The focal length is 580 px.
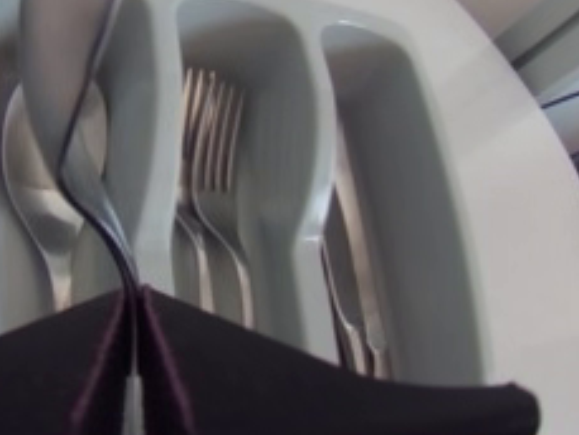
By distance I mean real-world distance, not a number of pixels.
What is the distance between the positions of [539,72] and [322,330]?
0.356m

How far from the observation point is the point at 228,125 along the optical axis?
241 millimetres

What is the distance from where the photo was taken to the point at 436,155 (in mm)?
253

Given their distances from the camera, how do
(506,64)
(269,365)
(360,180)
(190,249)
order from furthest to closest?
(506,64)
(360,180)
(190,249)
(269,365)

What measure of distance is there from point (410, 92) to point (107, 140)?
0.466 feet

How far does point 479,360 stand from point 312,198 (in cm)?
9.9

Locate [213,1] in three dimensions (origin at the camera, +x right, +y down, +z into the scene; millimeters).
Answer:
(-27, -82, 206)

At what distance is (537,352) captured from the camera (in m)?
0.339

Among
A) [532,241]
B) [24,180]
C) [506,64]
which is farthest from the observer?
[506,64]

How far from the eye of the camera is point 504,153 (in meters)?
0.392

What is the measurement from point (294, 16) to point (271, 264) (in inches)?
3.95

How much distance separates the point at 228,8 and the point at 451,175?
120 millimetres

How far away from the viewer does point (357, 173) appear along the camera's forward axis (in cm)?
28.5

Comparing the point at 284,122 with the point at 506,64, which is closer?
the point at 284,122

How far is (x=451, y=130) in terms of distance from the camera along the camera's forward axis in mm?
363

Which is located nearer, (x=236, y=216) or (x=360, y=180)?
(x=236, y=216)

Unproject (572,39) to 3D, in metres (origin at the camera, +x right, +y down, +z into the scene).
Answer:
(0.246, -0.136, 0.427)

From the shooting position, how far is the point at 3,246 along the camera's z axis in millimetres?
184

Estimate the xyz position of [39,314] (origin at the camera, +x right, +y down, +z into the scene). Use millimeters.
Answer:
(-84, 35, 183)

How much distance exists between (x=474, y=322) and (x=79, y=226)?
0.535 ft

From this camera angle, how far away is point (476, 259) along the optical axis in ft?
0.796

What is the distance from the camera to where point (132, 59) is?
0.632ft

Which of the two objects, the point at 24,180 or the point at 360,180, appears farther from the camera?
the point at 360,180
